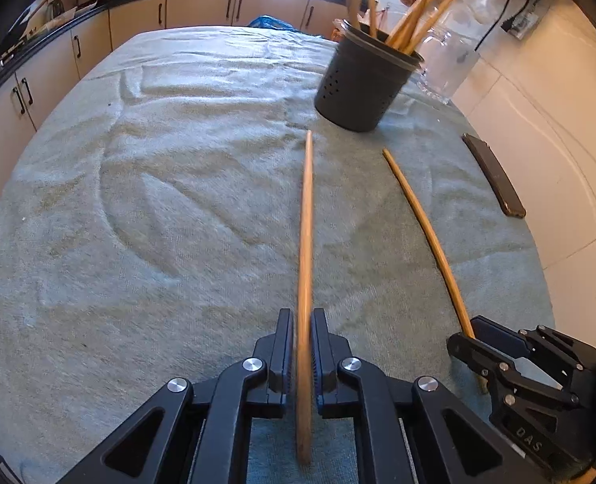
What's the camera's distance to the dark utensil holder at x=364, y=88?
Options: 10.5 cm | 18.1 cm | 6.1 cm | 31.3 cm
18.1 cm
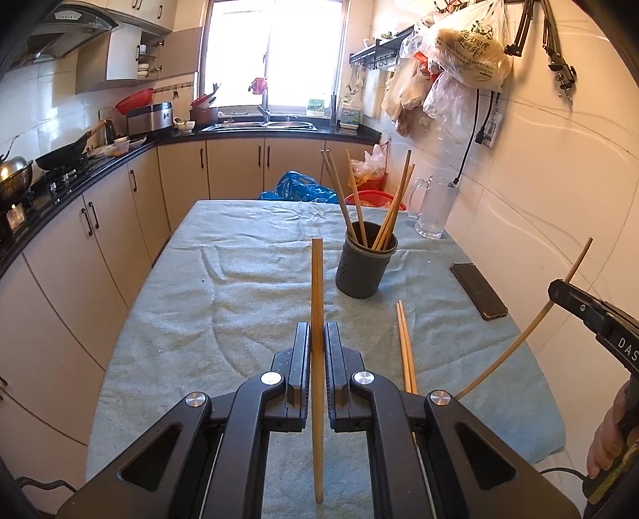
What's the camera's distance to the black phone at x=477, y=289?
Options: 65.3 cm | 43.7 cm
43.7 cm
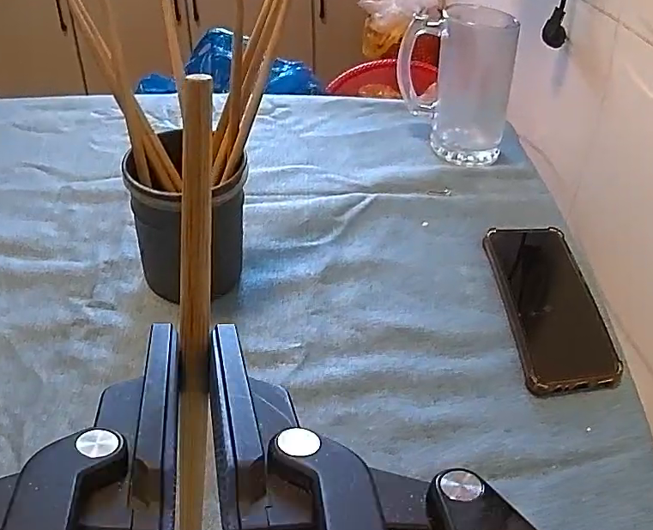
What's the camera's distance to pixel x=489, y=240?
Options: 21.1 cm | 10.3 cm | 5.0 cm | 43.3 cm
43.3 cm
